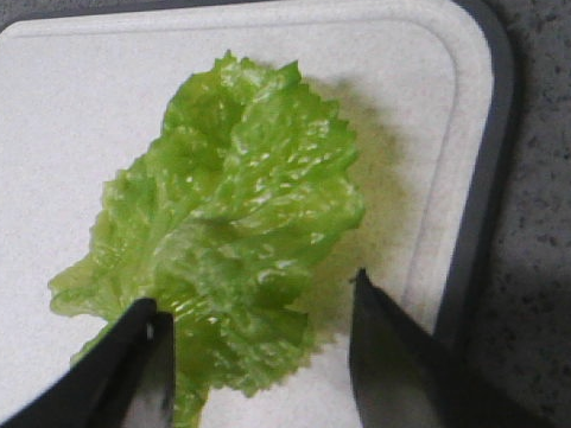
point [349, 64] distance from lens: 19.3 cm.
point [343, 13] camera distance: 20.0 cm.
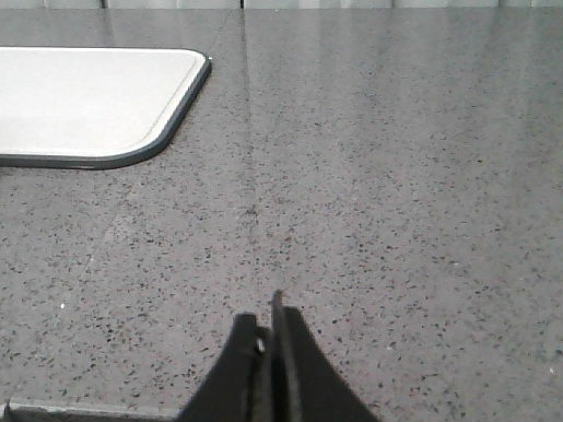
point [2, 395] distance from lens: 22.3 cm.
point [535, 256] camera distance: 29.6 cm.
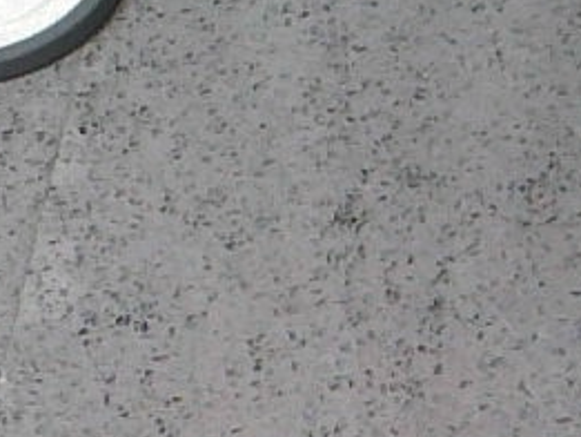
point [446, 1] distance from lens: 33.1 cm.
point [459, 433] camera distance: 25.2 cm.
